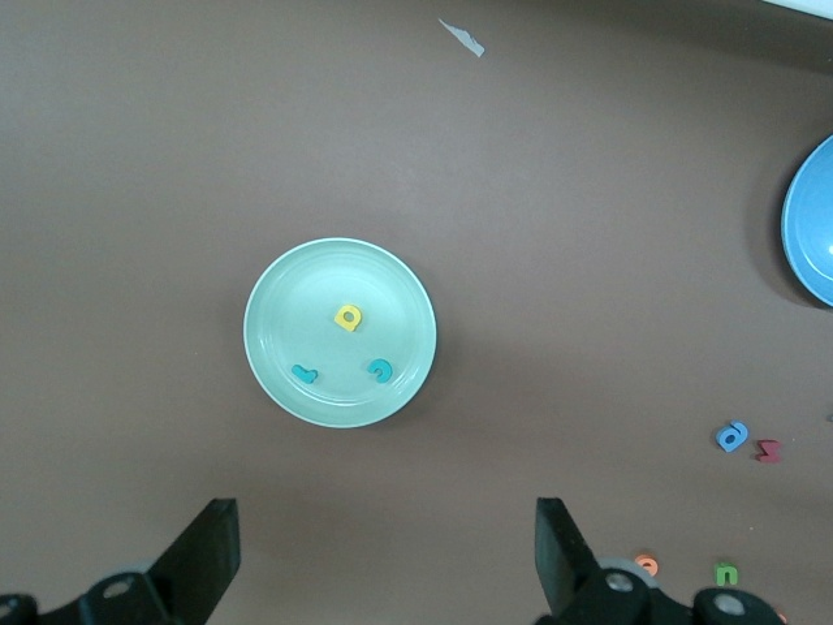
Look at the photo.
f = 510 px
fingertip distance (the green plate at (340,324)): 378 mm.
